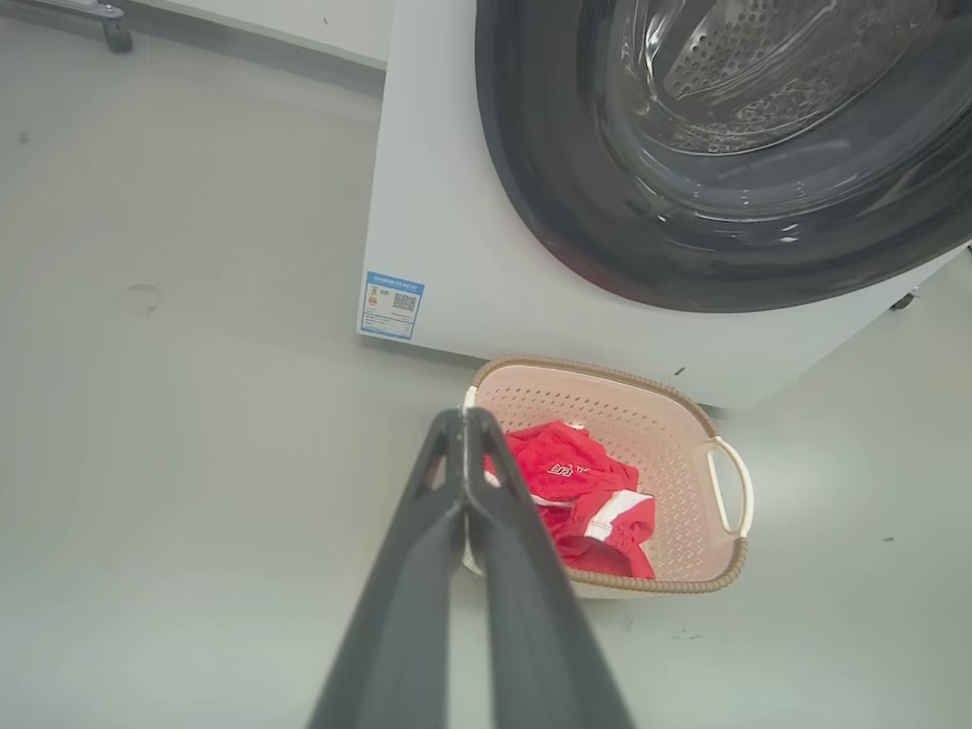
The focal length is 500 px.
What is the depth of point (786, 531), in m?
0.710
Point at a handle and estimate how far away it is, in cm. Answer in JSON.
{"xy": [719, 443], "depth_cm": 56.6}
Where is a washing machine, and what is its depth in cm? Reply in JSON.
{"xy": [687, 173], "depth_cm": 44.8}
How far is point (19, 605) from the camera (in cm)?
43.0
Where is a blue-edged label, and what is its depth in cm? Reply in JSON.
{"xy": [390, 307], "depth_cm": 62.6}
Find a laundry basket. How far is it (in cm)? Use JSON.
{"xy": [642, 418], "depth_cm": 63.8}
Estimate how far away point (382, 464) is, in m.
0.603
